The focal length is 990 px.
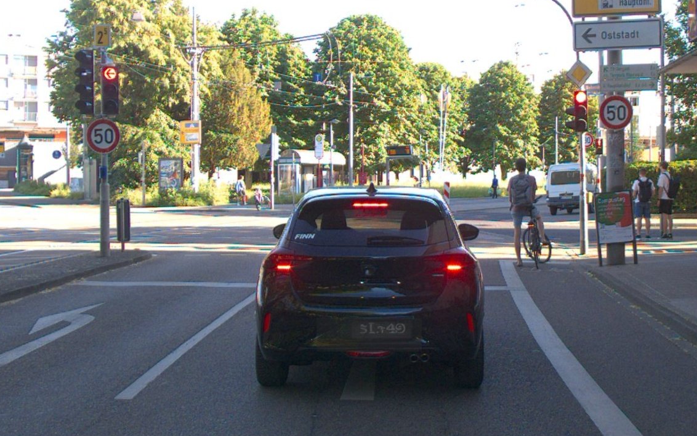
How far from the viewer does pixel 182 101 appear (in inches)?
2582

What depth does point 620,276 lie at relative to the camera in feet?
47.6

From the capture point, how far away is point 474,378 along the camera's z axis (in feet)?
23.9

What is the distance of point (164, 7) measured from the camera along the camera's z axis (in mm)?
58648

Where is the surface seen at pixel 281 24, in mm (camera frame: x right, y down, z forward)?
(-5215, -14485, 77939)

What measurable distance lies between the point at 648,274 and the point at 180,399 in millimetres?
9298

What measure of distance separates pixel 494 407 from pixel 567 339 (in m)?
2.93

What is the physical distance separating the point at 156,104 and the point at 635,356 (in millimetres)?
54276

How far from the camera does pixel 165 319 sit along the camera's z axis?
10920mm

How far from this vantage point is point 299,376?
24.7 feet

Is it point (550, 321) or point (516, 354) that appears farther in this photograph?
point (550, 321)

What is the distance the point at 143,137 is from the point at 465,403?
54779 millimetres

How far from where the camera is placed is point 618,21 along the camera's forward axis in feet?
56.2

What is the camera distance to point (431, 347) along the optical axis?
22.7 ft

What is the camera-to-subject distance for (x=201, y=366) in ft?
27.0

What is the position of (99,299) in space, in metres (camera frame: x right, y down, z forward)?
(-3.11, 0.97, 12.67)

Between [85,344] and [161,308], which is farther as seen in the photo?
[161,308]

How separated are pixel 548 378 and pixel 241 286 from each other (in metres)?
7.14

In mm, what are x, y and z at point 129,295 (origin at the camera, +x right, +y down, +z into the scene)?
(-2783, 946, 12912)

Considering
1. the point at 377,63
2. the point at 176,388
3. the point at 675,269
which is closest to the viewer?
the point at 176,388

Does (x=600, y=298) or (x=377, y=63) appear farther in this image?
(x=377, y=63)

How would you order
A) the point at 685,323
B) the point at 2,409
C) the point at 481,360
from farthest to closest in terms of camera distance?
the point at 685,323, the point at 481,360, the point at 2,409

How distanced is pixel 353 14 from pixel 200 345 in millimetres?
70172
